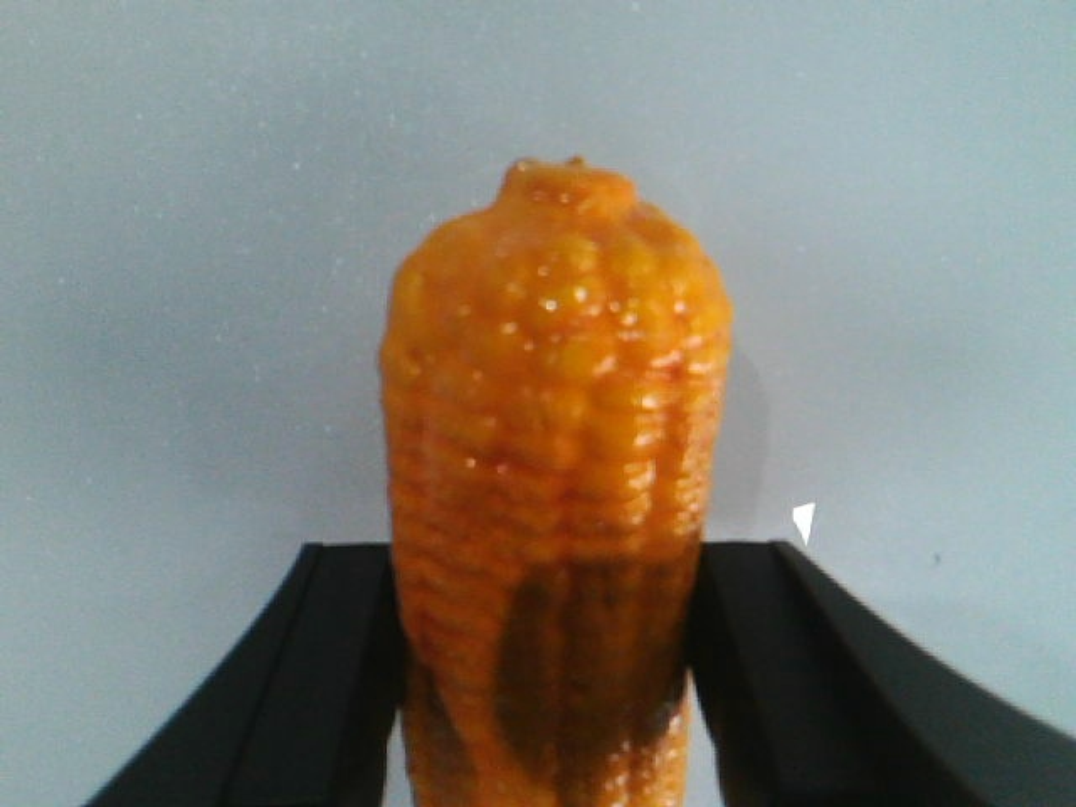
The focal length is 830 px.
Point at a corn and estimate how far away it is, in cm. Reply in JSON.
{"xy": [559, 337], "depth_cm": 8.7}
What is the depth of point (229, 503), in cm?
14.4
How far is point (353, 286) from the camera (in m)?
0.135
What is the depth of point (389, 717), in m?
0.102
